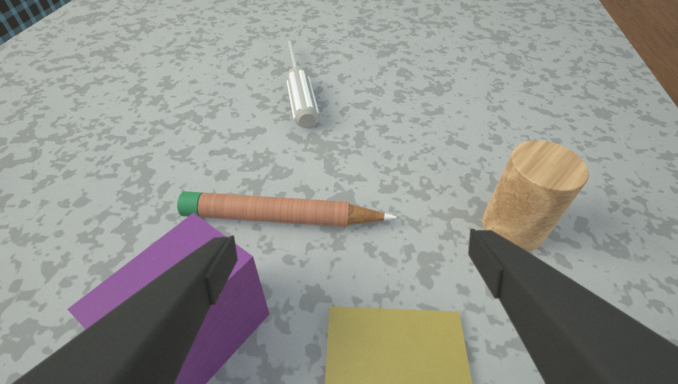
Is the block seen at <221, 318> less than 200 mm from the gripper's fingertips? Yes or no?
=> yes
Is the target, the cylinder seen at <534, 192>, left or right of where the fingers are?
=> I'd say right.
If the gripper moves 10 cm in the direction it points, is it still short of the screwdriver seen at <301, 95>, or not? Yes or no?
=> yes
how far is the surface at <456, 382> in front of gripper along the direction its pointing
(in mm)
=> 36 mm forward.
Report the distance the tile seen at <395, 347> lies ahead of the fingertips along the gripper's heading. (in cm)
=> Approx. 5.1 cm.
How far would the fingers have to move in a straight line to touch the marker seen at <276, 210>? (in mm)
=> Estimated at 135 mm.
